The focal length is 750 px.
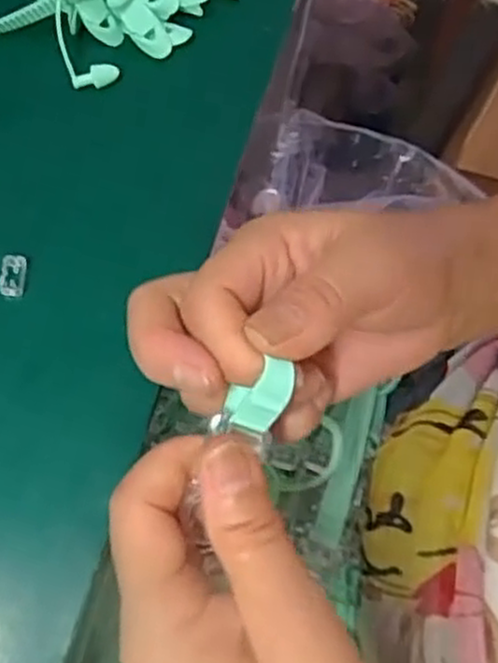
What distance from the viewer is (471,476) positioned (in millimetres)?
352

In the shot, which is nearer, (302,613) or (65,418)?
(302,613)

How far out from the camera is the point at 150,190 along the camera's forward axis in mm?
359

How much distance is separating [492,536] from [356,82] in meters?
1.00

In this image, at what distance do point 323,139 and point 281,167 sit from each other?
0.08 meters

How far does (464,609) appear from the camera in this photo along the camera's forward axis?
326mm

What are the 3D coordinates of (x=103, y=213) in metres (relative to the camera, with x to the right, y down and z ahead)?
(-0.069, -0.056, 0.346)

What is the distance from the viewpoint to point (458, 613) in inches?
12.90

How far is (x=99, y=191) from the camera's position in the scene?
1.144ft

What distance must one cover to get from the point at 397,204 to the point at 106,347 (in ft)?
1.70

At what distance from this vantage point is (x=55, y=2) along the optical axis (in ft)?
1.15

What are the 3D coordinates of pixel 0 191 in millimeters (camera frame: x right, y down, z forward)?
(-117, -65, 334)

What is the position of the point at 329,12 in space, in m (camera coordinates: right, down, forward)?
(0.139, -0.546, 1.238)

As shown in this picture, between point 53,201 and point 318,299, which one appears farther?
point 53,201

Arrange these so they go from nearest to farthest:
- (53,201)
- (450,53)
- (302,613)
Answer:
(302,613) → (53,201) → (450,53)

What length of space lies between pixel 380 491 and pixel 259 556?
0.17m

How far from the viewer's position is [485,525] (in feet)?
1.05

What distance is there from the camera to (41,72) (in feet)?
1.18

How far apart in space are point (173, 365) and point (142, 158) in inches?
6.61

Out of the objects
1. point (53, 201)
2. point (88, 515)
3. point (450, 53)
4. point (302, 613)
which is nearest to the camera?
point (302, 613)

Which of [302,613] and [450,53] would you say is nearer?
[302,613]

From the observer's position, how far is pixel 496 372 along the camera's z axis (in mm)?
382

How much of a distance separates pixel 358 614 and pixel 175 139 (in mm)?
232
